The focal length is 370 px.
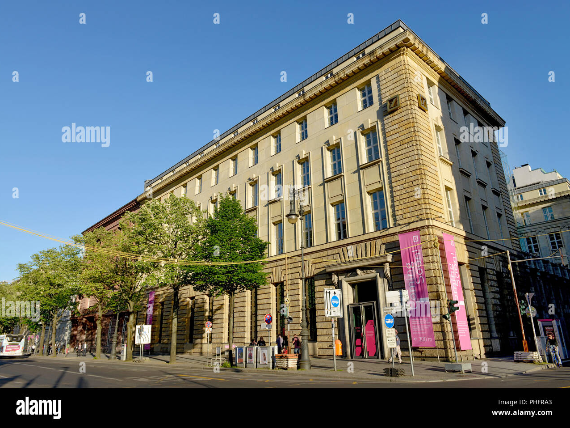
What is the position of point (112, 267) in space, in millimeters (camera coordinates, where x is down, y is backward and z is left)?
(5209, -35988, 16775)

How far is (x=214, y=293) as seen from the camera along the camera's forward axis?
3258 centimetres

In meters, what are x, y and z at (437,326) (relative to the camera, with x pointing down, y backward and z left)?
(5.87, -19.35, -7.95)

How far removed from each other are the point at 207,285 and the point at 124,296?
44.2 feet

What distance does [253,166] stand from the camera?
36.1 meters

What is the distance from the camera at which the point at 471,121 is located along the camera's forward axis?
3159 cm

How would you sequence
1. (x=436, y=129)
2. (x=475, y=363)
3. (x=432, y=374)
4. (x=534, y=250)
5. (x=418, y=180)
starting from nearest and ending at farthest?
(x=432, y=374)
(x=475, y=363)
(x=418, y=180)
(x=436, y=129)
(x=534, y=250)

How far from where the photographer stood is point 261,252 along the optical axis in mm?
27324

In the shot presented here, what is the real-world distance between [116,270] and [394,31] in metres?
31.8

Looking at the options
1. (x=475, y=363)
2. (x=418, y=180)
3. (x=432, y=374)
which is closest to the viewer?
(x=432, y=374)

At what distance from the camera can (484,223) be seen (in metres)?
27.5

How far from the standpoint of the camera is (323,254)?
26648mm

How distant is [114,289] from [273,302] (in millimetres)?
19881

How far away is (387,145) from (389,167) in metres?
1.66

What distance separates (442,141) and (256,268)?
1584cm

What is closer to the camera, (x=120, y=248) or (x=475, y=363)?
(x=475, y=363)

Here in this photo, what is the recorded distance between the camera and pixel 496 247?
89.6 feet

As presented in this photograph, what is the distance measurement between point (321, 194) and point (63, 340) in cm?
6513

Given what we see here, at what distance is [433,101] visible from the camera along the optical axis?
89.4 ft

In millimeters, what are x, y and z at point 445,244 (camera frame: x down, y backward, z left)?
(1741, -21273, -9171)

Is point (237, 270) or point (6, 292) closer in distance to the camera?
point (237, 270)

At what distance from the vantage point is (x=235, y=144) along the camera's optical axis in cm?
3880
